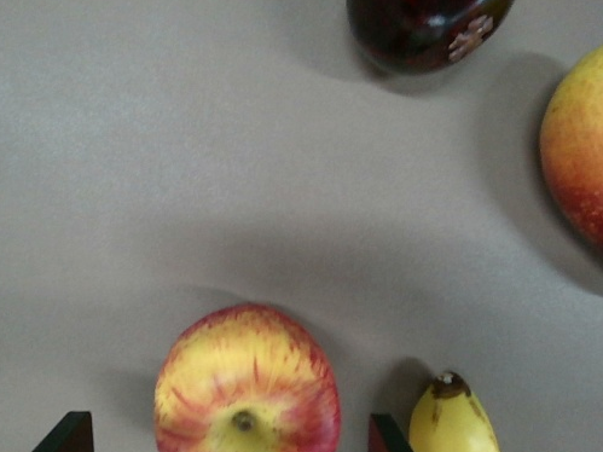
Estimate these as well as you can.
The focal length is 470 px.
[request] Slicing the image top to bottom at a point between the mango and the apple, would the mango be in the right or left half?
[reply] right
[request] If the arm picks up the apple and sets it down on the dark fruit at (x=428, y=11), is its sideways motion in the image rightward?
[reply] yes
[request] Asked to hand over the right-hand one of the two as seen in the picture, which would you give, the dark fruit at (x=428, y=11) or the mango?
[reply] the mango
